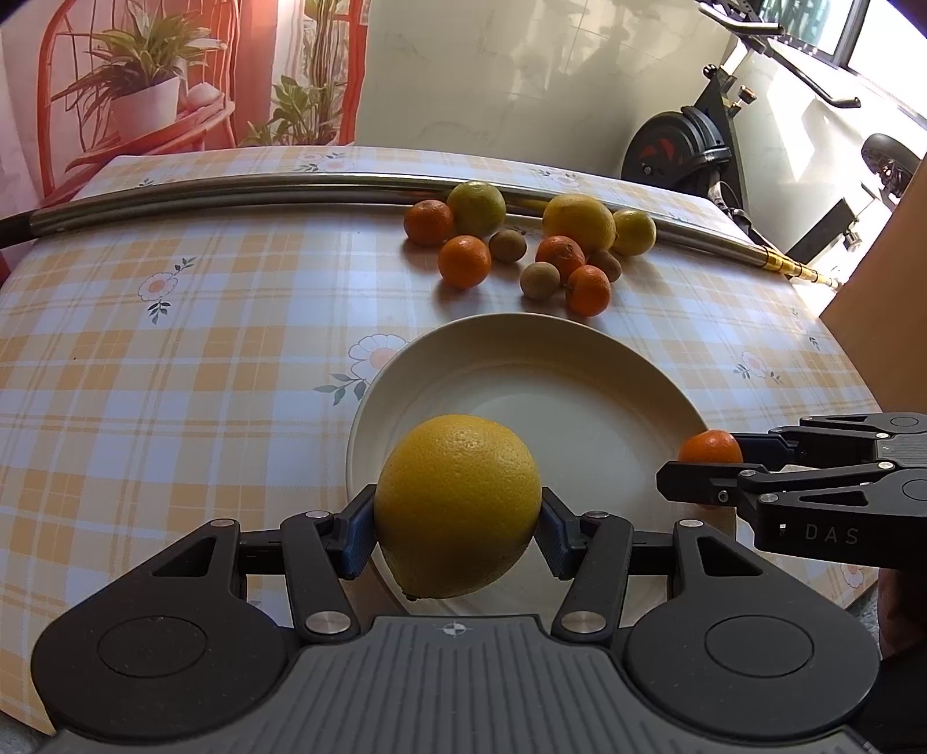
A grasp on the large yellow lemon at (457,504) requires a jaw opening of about 0.051 m.
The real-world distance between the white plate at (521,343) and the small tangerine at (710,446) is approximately 0.119 m.
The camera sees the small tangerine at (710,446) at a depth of 0.180 m.
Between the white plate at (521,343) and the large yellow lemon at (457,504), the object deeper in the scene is the white plate.
